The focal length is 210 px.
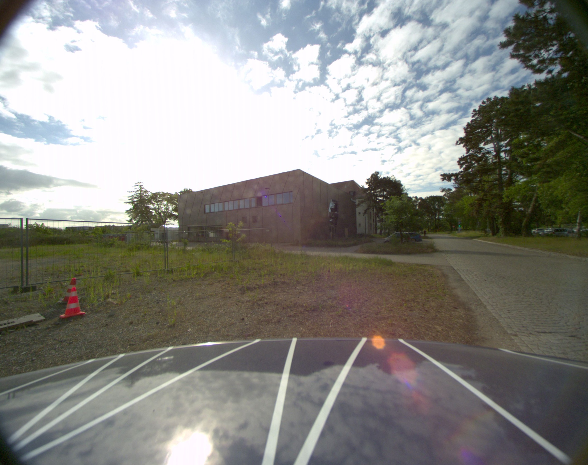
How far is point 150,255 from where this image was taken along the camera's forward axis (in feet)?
55.8

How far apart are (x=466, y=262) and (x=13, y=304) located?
1596 centimetres

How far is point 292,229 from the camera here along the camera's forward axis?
2854cm

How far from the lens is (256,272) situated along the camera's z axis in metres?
8.97

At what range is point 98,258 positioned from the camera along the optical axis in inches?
582

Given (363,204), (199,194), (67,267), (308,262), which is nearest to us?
(308,262)

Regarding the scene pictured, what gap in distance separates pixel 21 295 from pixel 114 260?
9.20 meters

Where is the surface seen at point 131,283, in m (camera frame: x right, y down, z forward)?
(-5.47, 1.61, 6.88)

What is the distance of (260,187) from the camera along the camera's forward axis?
3160cm

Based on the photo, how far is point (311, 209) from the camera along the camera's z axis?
30.5m

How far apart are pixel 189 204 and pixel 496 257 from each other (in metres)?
44.7

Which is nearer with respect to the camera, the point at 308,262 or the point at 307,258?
the point at 308,262

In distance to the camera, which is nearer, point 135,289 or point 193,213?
point 135,289

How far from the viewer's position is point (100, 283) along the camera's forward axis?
727 cm

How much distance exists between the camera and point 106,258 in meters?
14.4

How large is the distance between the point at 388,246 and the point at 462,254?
435 centimetres

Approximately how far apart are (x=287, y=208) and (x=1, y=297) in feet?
81.9

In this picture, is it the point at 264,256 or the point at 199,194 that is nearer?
the point at 264,256

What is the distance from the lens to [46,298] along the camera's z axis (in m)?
4.97

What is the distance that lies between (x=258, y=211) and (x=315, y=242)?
1298cm

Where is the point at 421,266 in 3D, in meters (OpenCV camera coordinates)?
(5.89, 1.48, 9.60)

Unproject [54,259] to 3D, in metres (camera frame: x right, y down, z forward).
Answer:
(-17.52, 1.78, 15.02)

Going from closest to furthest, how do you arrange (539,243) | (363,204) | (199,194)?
1. (539,243)
2. (199,194)
3. (363,204)
